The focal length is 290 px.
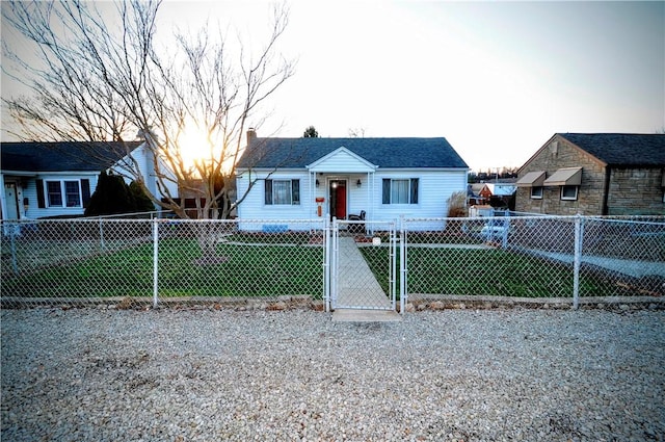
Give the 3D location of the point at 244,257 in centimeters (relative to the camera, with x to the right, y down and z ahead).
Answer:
(-254, 105, 840)

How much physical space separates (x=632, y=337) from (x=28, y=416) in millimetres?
6649

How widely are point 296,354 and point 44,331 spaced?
359 cm

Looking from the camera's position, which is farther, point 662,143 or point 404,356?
point 662,143

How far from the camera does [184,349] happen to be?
3527mm

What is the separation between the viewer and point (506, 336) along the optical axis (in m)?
3.87

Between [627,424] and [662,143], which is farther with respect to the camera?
[662,143]

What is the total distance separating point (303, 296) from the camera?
16.2 feet

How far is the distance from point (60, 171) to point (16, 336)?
1663 centimetres

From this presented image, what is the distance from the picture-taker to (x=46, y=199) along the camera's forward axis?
52.7 ft

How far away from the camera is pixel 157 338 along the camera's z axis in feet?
12.5

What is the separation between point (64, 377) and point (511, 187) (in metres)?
39.3

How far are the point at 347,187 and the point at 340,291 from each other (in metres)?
9.29

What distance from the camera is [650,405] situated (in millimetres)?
2570

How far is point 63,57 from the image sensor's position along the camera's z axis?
5.98 meters

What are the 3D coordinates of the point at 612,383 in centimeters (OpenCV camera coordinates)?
(277, 160, 288)

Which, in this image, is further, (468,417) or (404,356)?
(404,356)

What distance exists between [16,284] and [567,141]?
74.5 feet

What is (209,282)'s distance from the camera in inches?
243

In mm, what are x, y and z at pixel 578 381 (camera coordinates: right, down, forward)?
(2468, 1607, 2922)

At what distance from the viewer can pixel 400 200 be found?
563 inches

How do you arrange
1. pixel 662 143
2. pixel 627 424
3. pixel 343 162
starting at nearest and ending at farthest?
pixel 627 424
pixel 343 162
pixel 662 143

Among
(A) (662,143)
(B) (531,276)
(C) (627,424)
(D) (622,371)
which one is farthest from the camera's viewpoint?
(A) (662,143)
